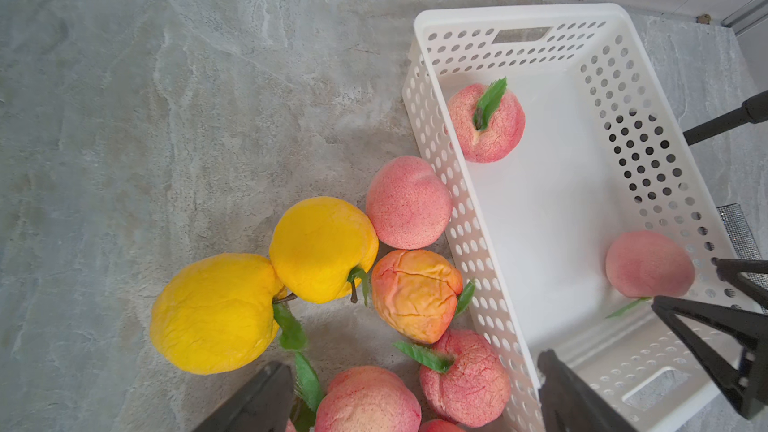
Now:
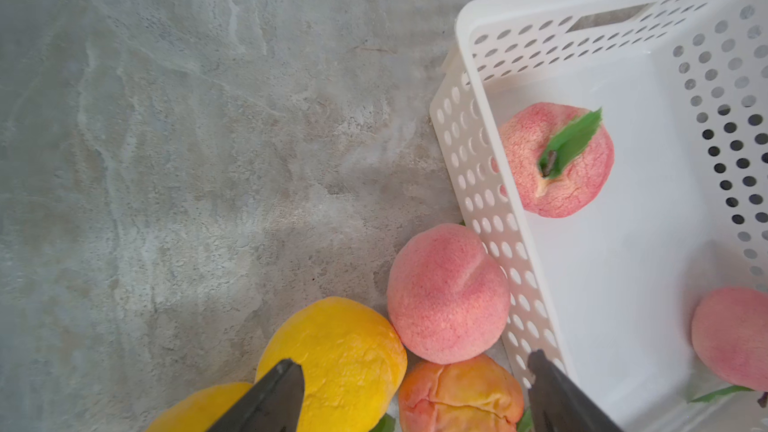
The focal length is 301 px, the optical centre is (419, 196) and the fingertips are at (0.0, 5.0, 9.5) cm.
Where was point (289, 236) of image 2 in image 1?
[295, 168]
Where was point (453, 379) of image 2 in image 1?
[411, 258]
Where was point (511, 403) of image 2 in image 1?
[451, 272]
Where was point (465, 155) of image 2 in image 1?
[423, 115]
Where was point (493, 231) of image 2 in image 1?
[441, 164]
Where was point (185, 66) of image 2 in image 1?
[230, 49]
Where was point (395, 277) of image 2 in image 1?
[372, 184]
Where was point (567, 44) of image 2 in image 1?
[497, 52]
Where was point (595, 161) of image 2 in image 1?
[508, 116]
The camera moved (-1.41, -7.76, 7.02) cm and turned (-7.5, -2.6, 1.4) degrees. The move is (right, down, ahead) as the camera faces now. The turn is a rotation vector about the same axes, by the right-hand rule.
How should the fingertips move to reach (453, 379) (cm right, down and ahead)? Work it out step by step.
Match in image 1: (411, 258)
Lens distortion: small
With the camera's turn undone = (411, 258) rotated by (7.5, 2.6, -1.4) degrees = (426, 218)
Parallax in y = 218 - 379 = -161 px
Pixels from centre = 218 - 196 = 22 px
Depth = (focal length * move down - pixels from centre * move ahead) / parallax = (301 * (-7.76) - 22 * 7.02) / (-161) = (-2335.76 - 154.44) / (-161) = -2490.2 / (-161) = 15.5 cm
Right of the camera ~ 1.8 cm
Down from the camera ~ 8.8 cm
Offset = (right, down, depth) - fingertips = (1.8, 8.8, 15.5) - (0.0, 5.0, 9.5) = (1.8, 3.8, 6.0) cm
Between the fingers? no
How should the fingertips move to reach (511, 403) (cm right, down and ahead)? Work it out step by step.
Match in image 1: (451, 272)
Lens distortion: small
With the camera's turn undone = (451, 272) rotated by (7.5, 2.6, -1.4) degrees = (465, 231)
Parallax in y = 231 - 403 = -172 px
Pixels from centre = 231 - 196 = 35 px
Depth = (focal length * move down - pixels from centre * move ahead) / parallax = (301 * (-7.76) - 35 * 7.02) / (-172) = (-2335.76 - 245.7) / (-172) = -2581.46 / (-172) = 15.0 cm
Right of the camera ~ 4.6 cm
Down from the camera ~ 9.6 cm
Offset = (right, down, depth) - fingertips = (4.6, 9.6, 15.0) - (0.0, 5.0, 9.5) = (4.6, 4.6, 5.5) cm
Between the fingers? no
